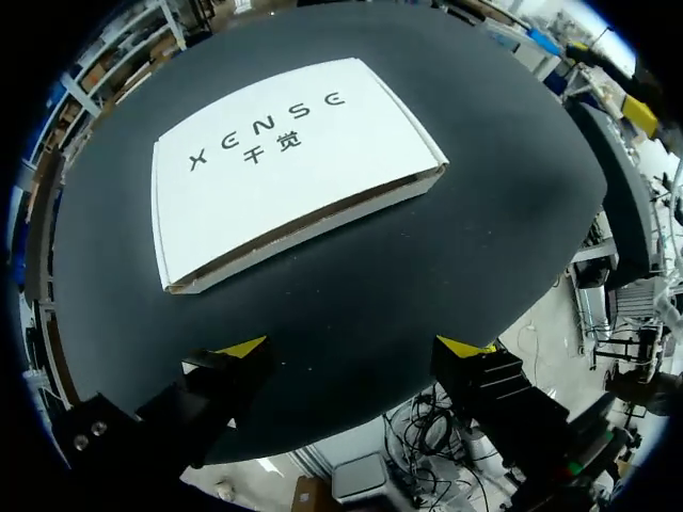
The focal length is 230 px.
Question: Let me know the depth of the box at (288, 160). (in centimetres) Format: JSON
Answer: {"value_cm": 12}

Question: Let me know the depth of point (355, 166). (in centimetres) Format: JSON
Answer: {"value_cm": 12}

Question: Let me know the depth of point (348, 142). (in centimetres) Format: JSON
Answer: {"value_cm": 12}

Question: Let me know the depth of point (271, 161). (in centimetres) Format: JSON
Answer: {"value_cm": 12}

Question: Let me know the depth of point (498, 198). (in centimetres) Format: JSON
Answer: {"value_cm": 17}

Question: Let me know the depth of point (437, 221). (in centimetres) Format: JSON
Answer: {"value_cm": 16}

